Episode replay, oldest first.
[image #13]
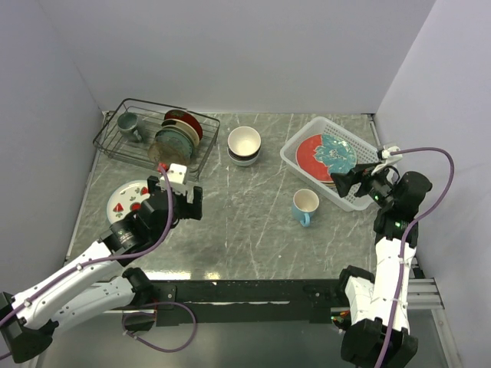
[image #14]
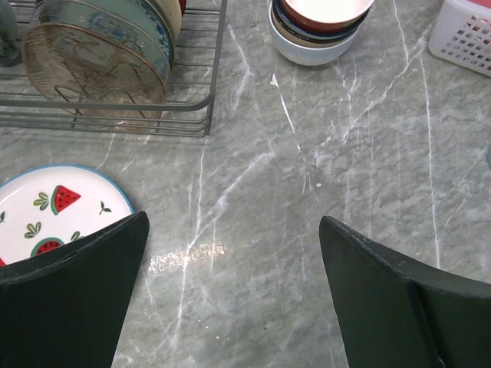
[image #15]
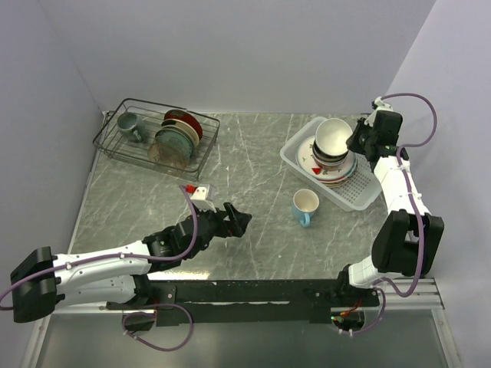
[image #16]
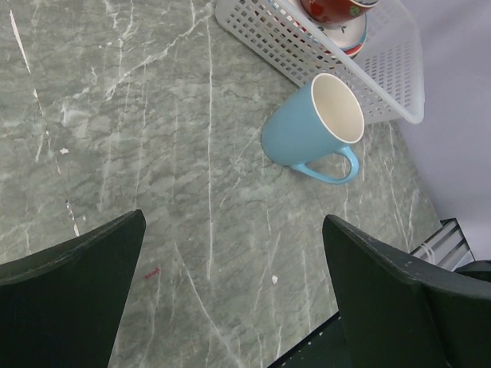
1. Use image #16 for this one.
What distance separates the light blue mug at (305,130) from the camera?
The estimated depth of the light blue mug at (305,130) from the camera is 0.33 meters.
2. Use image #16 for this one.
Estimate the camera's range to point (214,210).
The picture puts point (214,210) at a depth of 0.33 meters.
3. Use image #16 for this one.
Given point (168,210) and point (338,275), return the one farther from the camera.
Between point (168,210) and point (338,275), the object deeper in the scene is point (168,210).
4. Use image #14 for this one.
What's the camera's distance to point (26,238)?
Seen from the camera, point (26,238) lies at a depth of 0.35 meters.
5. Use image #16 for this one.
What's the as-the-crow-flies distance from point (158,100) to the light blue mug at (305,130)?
The distance separating point (158,100) and the light blue mug at (305,130) is roughly 0.16 meters.
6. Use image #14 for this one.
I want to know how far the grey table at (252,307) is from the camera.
The distance between the lens and the grey table at (252,307) is 0.33 meters.
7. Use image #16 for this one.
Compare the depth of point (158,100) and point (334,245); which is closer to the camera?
Measured from the camera, the closer of point (158,100) and point (334,245) is point (334,245).
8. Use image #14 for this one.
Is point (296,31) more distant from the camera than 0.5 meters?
no
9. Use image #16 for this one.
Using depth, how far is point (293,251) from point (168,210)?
The Euclidean distance from point (293,251) to point (168,210) measures 0.16 meters.
